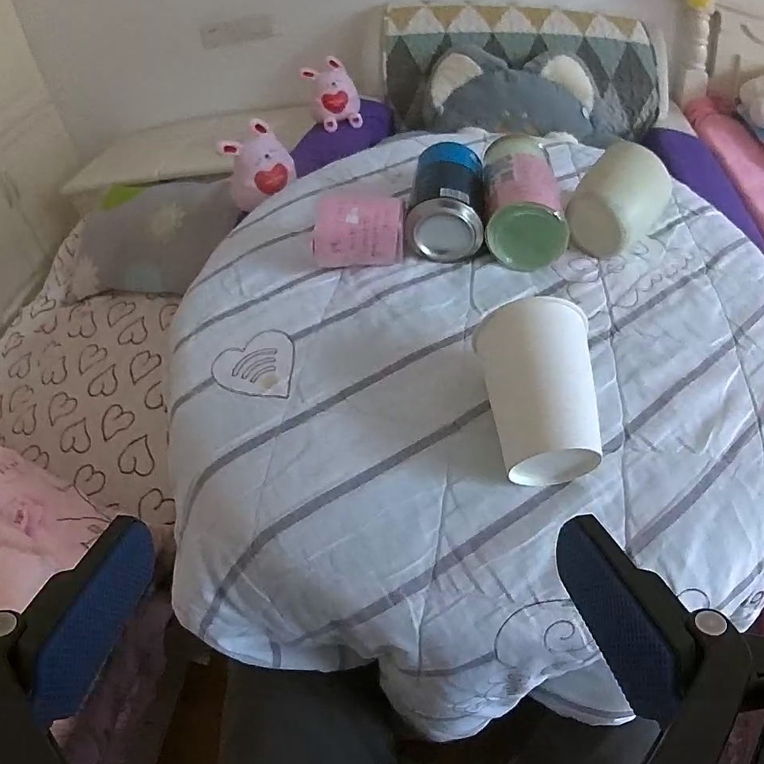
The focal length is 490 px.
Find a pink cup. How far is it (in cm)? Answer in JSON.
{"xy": [359, 230], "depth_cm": 36.1}
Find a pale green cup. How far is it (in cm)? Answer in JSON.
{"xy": [618, 197], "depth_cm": 32.9}
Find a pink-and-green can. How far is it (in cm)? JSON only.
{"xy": [523, 205], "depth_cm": 32.9}
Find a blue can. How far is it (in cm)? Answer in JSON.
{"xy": [448, 203], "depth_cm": 34.9}
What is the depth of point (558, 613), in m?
0.213
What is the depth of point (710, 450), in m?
0.239
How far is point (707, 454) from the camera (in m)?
0.239
